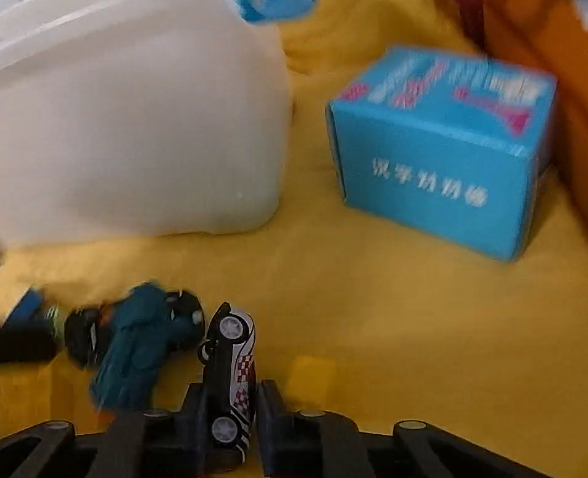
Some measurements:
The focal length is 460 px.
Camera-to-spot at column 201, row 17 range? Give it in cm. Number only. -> 15.8
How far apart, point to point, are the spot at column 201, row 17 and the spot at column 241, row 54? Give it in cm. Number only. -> 3.0
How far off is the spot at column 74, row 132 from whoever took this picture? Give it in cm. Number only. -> 19.6
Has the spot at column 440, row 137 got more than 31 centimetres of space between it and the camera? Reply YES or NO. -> NO
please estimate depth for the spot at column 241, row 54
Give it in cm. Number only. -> 18.5
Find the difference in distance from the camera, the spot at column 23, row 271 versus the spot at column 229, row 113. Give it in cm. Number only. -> 6.3
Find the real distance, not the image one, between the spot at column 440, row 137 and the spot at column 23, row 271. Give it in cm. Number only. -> 25.0
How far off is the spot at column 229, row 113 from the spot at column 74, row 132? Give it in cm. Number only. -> 7.5
